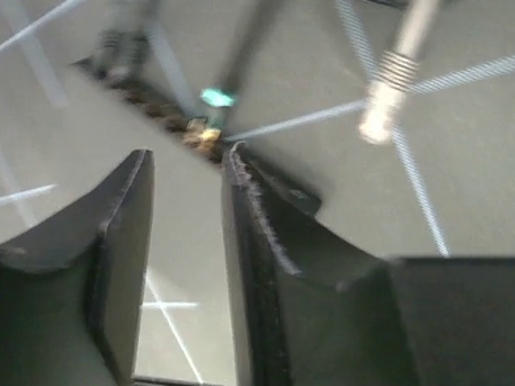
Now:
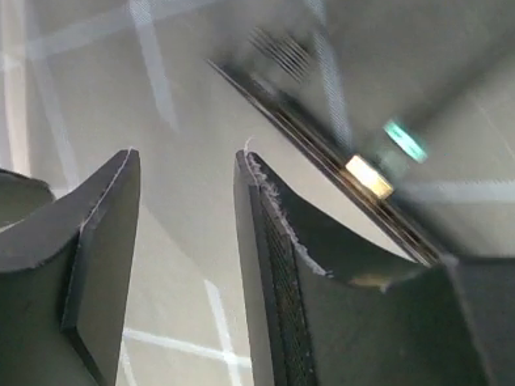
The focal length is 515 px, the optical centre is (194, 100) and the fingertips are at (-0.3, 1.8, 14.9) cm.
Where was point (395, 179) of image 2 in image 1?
[222, 126]
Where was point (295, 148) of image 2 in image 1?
[145, 122]
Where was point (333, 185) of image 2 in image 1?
[180, 149]
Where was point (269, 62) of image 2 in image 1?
[118, 56]
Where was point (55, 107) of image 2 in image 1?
out of view
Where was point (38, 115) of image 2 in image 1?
out of view
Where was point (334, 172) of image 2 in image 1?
[179, 137]
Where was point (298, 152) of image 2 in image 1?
[149, 128]
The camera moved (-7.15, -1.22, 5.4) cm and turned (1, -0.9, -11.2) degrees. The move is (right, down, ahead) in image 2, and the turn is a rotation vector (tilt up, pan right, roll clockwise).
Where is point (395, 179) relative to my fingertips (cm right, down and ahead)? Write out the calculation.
In image 1: (222, 126)
Lens distortion: small
Corrected for the turn = (222, 126) rotated by (-1, 0.9, 11.2) degrees = (224, 141)
Shift in x = 224 - 395 = -171 px
Pixels from centre = 224 - 194 = 30 px
Depth = (focal length * move right - pixels from centre * move ahead) / shift = (515 * (-7.15) - 30 * 5.4) / (-171) = (-3682.25 - 162) / (-171) = -3844.25 / (-171) = 22.5 cm
Right of the camera = (x - centre x) * depth / focal length = (395 - 194) * 22.5 / 515 = 8.8 cm
Down from the camera = (y - centre y) * depth / focal length = (179 - 100) * 22.5 / 515 = 3.5 cm
Offset = (right, down, depth) - fingertips = (8.8, 3.5, 22.5) - (-0.3, 1.8, 14.9) = (9.1, 1.7, 7.6) cm
Is that point where the fingertips would close? no
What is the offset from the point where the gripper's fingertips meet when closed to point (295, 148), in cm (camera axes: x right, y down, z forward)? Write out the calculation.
In image 1: (145, 122)
Lens distortion: small
Corrected for the turn = (145, 122) rotated by (-1, 0.9, 11.2) degrees = (149, 122)
Shift in x = 149 - 295 = -146 px
Pixels from centre = 149 - 194 = -45 px
Depth = (focal length * move right - pixels from centre * move ahead) / shift = (515 * (-7.15) - (-45) * 5.4) / (-146) = (-3682.25 - (-243)) / (-146) = -3439.25 / (-146) = 23.6 cm
Right of the camera = (x - centre x) * depth / focal length = (295 - 194) * 23.6 / 515 = 4.6 cm
Down from the camera = (y - centre y) * depth / focal length = (148 - 100) * 23.6 / 515 = 2.2 cm
Offset = (right, down, depth) - fingertips = (4.6, 2.2, 23.6) - (-0.3, 1.8, 14.9) = (4.9, 0.4, 8.7) cm
Is that point where the fingertips would close? no
